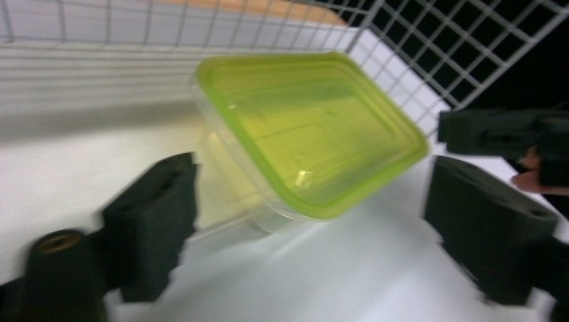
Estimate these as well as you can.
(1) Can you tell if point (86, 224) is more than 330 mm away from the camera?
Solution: nope
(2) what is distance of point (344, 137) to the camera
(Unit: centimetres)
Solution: 19.6 cm
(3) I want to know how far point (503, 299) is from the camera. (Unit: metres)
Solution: 0.068 m
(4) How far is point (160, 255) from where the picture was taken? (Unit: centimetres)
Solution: 7.1 cm
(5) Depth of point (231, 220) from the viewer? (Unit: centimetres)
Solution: 17.2 cm
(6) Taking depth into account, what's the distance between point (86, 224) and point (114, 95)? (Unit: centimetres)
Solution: 8.8 cm
